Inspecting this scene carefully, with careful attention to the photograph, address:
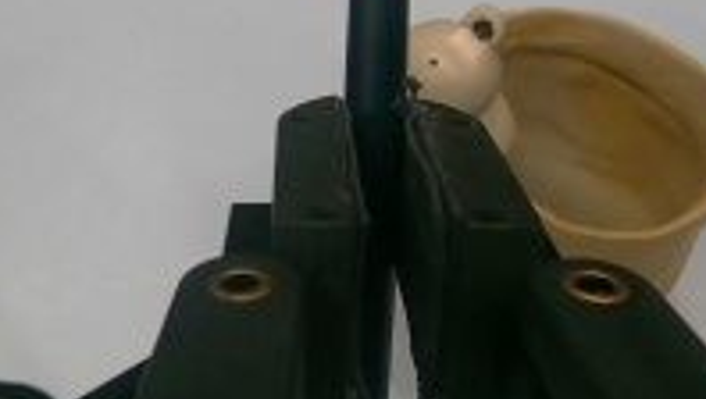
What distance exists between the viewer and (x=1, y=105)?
312 millimetres

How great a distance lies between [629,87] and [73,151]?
0.664 ft

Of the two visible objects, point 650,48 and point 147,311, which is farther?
point 147,311

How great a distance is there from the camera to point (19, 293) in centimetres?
26.3

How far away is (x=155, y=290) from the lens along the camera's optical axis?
261mm

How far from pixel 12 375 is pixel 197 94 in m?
0.126

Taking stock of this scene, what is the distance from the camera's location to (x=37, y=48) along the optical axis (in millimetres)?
330

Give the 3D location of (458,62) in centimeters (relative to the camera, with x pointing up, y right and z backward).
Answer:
(3.1, 2.3, -17.4)

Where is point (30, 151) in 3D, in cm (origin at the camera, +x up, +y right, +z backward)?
(1.9, -12.7, -29.8)

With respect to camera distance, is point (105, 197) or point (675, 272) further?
point (105, 197)

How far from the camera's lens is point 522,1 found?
0.327m

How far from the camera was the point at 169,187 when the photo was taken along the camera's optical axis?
0.285 meters

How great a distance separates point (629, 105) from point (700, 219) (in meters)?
0.058

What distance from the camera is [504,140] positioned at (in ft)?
0.622

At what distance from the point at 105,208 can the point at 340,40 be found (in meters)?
0.117

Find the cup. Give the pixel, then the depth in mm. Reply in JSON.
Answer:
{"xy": [629, 140], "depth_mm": 233}

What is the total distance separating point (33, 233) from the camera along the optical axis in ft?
0.907

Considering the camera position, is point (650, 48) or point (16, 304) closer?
point (650, 48)
